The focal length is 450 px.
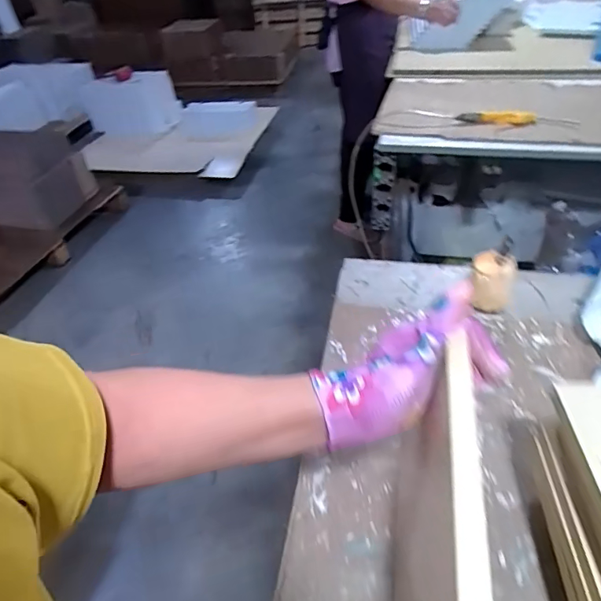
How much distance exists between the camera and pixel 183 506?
4.554ft

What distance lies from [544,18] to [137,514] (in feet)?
7.928

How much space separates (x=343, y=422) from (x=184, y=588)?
1.236m

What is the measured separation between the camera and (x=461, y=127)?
46.83 inches

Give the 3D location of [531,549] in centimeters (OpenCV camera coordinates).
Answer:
(20.6, 22.3, 40.6)

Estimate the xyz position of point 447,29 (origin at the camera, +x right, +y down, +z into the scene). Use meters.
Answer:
(0.534, -0.981, 1.645)

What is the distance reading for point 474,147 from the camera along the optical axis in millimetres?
1129

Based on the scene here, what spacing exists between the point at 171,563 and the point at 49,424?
1283 millimetres

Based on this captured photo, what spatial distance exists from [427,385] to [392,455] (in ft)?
0.567

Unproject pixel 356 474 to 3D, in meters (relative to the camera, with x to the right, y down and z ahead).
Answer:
(0.057, 0.177, 0.461)

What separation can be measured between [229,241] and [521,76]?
1609mm

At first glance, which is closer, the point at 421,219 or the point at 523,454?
the point at 523,454

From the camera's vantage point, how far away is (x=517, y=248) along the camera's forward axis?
159.6 cm

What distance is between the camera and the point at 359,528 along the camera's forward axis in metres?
0.424

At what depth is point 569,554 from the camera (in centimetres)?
37.3

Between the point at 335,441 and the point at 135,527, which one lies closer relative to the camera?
the point at 335,441

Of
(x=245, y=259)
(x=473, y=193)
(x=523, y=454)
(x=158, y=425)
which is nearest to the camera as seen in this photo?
(x=158, y=425)

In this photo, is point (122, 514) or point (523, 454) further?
point (122, 514)

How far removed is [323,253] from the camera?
2.374m

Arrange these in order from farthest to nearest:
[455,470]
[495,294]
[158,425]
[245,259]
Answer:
[245,259], [495,294], [158,425], [455,470]

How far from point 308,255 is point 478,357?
2.107 metres

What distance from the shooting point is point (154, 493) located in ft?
4.600

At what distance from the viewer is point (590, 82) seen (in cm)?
138.5
